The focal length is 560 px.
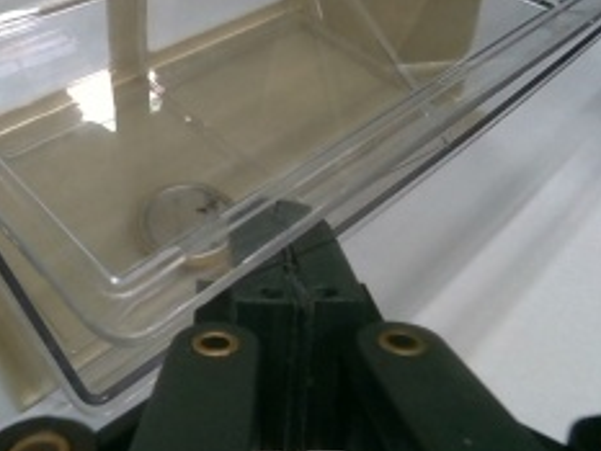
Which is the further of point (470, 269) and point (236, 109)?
point (236, 109)

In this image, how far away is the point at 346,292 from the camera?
86 millimetres

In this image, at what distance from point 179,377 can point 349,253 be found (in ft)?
0.591

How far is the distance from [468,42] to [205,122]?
141 millimetres

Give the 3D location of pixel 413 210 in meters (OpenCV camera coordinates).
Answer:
(0.050, -0.007, 0.267)

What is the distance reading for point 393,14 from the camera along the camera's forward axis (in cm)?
32.2

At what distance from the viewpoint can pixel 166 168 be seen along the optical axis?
0.818ft

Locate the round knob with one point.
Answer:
(184,220)

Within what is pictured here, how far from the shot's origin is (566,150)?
317 mm

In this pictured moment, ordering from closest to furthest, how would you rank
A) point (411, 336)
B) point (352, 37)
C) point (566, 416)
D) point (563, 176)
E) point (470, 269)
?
point (411, 336), point (566, 416), point (470, 269), point (563, 176), point (352, 37)

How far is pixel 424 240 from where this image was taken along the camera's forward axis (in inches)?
10.07

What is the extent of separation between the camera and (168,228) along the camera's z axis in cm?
22.7

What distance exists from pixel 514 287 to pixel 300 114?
129 mm

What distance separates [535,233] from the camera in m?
0.272

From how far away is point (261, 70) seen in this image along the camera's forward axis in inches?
12.19

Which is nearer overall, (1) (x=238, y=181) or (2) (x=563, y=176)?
(1) (x=238, y=181)

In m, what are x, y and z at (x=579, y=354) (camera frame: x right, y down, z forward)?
(0.105, 0.050, 0.233)
